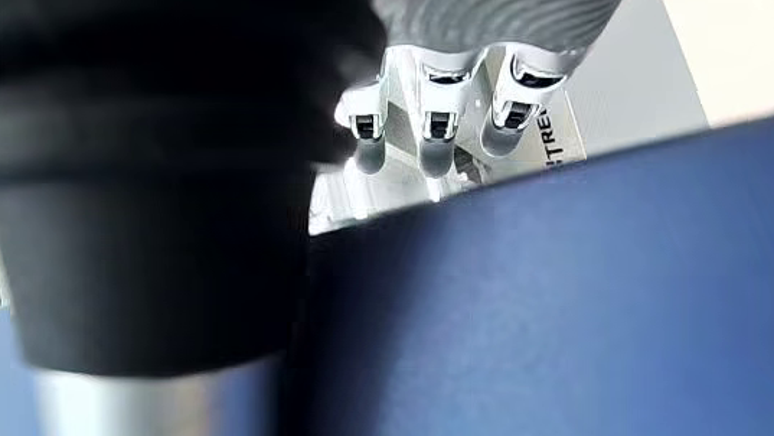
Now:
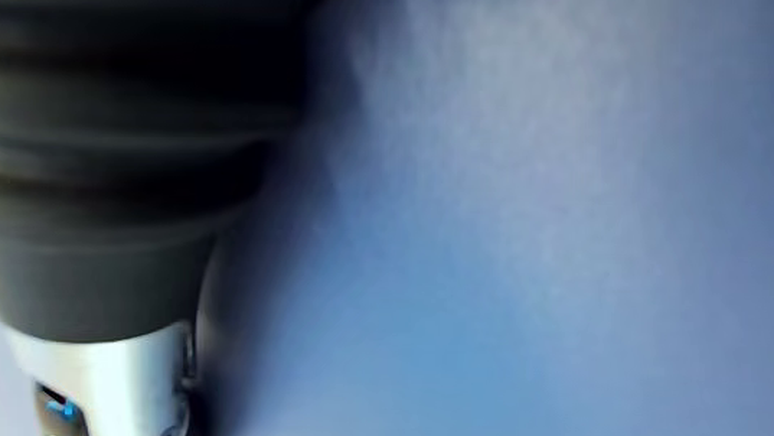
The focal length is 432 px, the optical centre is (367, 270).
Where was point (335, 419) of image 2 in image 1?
out of view
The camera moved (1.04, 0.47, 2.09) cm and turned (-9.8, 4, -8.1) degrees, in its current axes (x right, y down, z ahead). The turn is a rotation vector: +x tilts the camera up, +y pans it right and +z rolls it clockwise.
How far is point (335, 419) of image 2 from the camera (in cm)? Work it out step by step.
Same point in image 1: out of view, so can't triangulate
Estimated depth ≈ 7.1 cm
